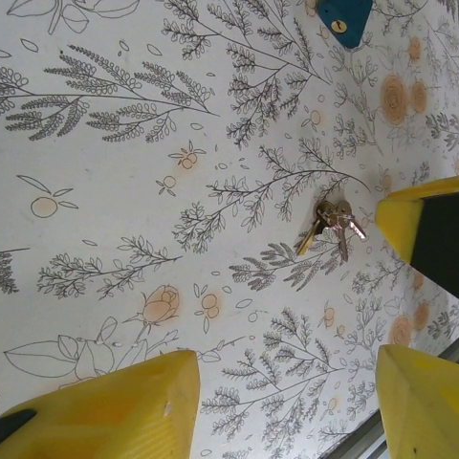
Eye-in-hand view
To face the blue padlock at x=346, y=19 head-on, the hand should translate 0.038 m right and 0.089 m up.
